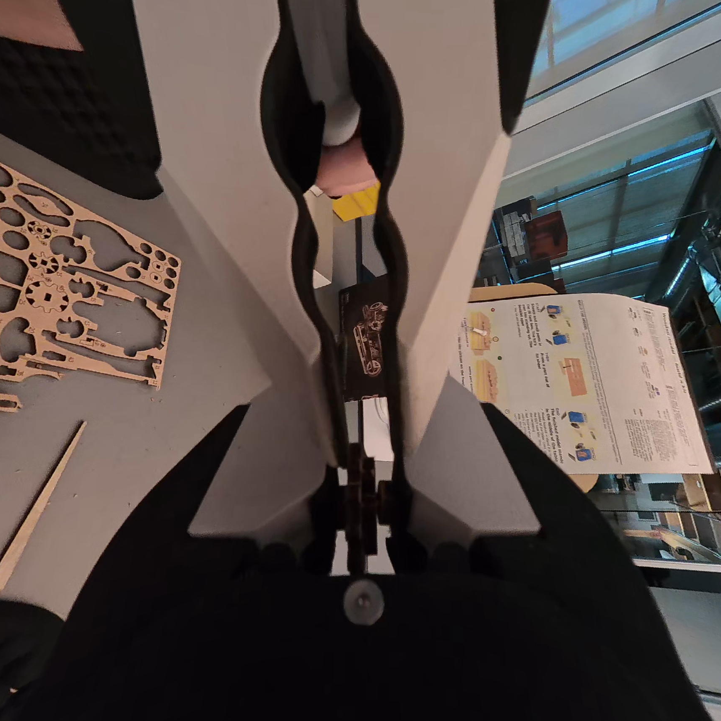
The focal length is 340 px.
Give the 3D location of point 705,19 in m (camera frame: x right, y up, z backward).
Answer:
(2.360, 2.321, -2.300)

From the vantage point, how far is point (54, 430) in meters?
0.238

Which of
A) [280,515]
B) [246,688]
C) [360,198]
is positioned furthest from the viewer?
[360,198]

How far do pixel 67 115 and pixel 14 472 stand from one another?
26.2 centimetres

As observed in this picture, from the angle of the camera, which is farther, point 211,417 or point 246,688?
point 211,417

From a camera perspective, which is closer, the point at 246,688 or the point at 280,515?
the point at 246,688

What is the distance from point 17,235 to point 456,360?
50.6 cm

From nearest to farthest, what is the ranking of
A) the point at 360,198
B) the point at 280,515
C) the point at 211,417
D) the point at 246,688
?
1. the point at 246,688
2. the point at 280,515
3. the point at 211,417
4. the point at 360,198

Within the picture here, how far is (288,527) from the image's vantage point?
0.067 m

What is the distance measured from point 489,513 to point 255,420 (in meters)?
0.060

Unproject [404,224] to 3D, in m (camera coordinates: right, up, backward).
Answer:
(0.008, 0.024, -0.061)

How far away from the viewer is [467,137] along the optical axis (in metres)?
0.061

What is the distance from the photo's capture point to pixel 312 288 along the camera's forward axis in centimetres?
6.8

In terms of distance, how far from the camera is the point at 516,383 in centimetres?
52.0

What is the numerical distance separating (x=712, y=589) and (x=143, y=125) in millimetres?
5258

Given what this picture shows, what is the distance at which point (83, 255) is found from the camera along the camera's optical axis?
10.78 inches

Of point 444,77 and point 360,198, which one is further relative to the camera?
point 360,198

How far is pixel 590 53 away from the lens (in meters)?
2.559

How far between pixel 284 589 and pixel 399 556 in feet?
0.137

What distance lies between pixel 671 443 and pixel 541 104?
3.403 meters

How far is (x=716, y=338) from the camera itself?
421.5 cm

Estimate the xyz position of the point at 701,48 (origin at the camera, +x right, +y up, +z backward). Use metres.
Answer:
(2.481, 2.262, -2.444)

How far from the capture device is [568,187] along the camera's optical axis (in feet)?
12.208
